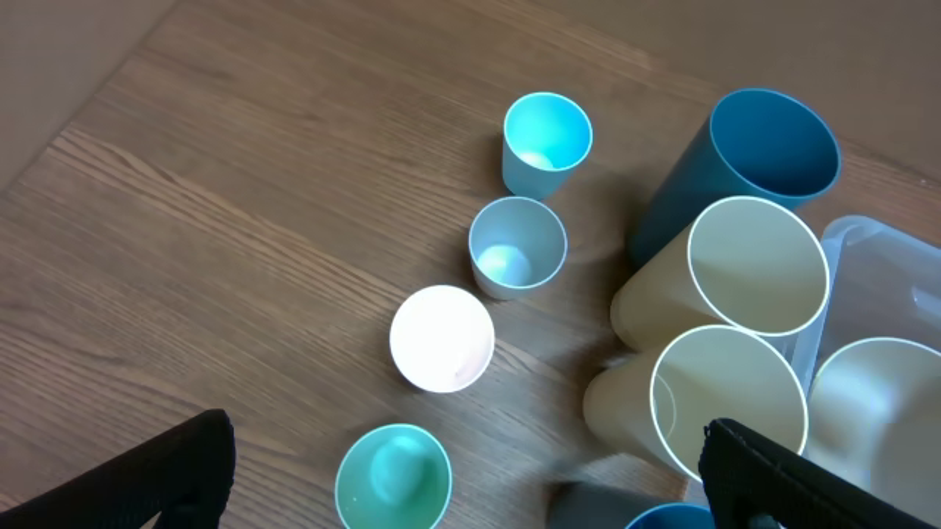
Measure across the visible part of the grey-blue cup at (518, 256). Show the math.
Physical size ~ 8.1 cm
Edges: (518, 197), (518, 297)
Apparent size = 297 - 197 = 100 px
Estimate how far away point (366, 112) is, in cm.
49.3
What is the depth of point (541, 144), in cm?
46.2
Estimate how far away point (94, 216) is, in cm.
43.8
